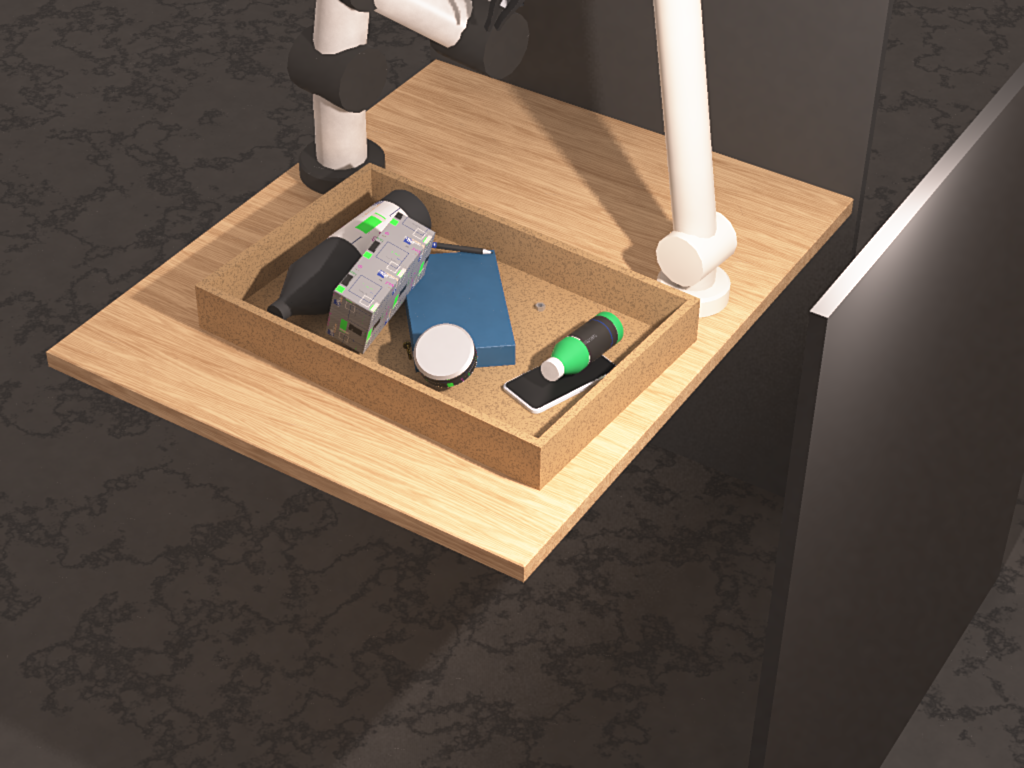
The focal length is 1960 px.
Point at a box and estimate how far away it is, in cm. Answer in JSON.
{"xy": [464, 304], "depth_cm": 282.7}
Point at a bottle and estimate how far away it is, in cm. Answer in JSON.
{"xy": [583, 346], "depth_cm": 271.9}
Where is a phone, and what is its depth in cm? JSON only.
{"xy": [557, 390], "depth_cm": 272.2}
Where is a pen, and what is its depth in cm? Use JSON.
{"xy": [460, 248], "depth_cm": 291.7}
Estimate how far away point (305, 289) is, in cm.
280.0
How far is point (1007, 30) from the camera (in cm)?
492.7
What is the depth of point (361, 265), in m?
2.740
